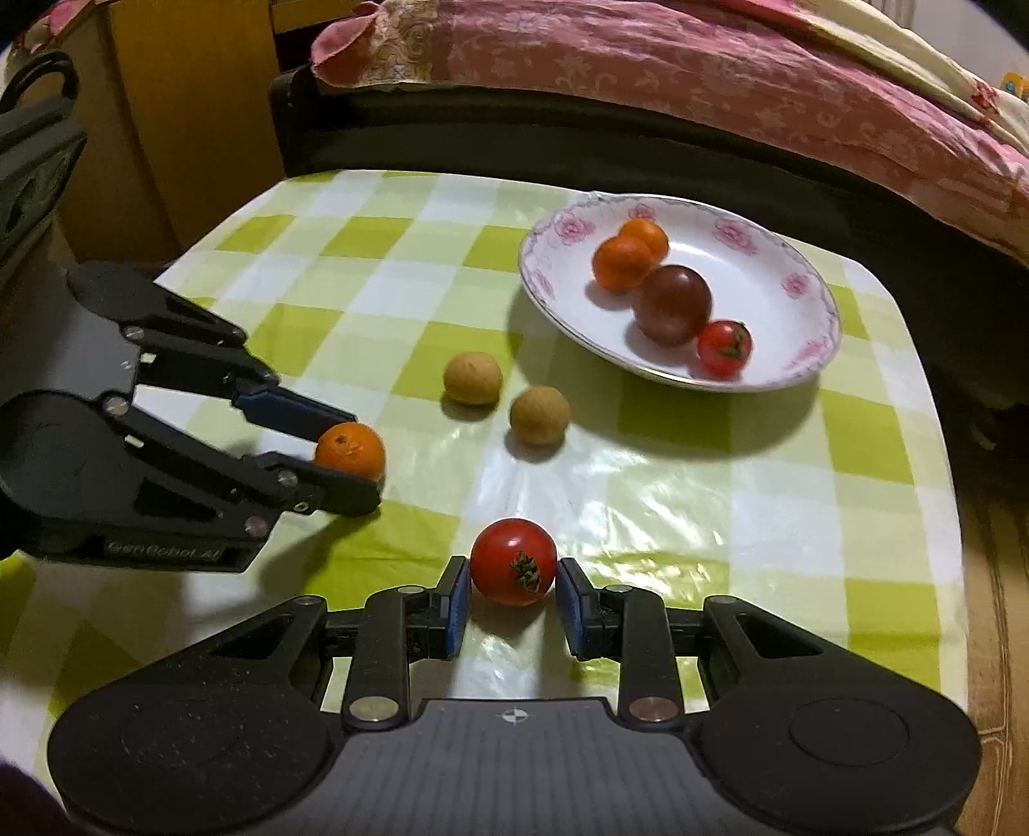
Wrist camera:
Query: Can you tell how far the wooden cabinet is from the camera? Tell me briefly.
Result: Along the camera's viewing axis, the wooden cabinet is 17.2 in out.
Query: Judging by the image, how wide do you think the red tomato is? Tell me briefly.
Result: Edge to edge, the red tomato spans 1.0 in.
